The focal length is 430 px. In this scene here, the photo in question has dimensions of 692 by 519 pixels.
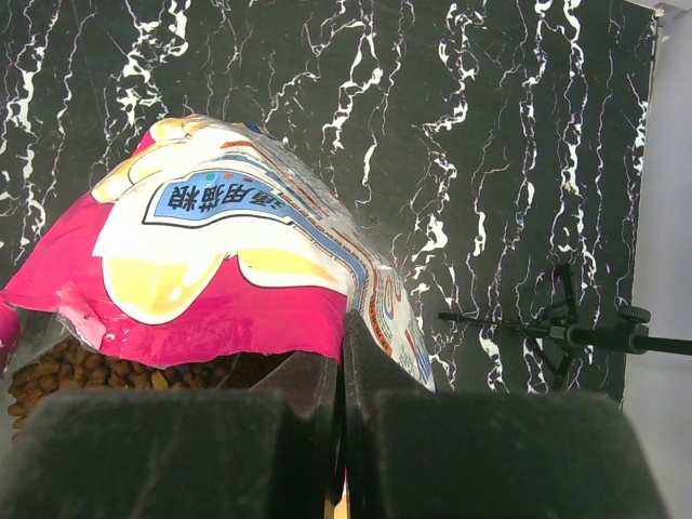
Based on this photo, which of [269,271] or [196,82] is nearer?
[269,271]

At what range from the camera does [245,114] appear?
456mm

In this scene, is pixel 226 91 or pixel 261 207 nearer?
pixel 261 207

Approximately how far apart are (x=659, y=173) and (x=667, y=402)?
0.912ft

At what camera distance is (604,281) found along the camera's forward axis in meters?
0.508

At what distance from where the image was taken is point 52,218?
0.416 metres

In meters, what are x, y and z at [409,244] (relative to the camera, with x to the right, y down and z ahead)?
(0.070, -0.021, 0.473)

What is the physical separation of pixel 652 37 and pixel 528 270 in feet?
1.194

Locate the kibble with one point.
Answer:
[65,373]

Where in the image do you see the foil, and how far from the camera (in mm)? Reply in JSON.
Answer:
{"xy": [238, 238], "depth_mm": 147}

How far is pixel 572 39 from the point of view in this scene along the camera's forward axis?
0.530 meters

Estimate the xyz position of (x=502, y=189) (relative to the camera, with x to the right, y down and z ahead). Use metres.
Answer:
(0.183, -0.087, 0.497)

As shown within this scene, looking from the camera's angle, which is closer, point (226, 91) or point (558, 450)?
point (558, 450)

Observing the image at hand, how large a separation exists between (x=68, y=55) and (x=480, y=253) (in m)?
0.487

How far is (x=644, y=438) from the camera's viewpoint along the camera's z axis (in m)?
0.486

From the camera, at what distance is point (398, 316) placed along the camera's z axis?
0.682ft

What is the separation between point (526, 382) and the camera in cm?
48.2

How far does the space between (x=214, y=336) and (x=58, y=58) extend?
453mm

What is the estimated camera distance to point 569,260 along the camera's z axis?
0.503 meters
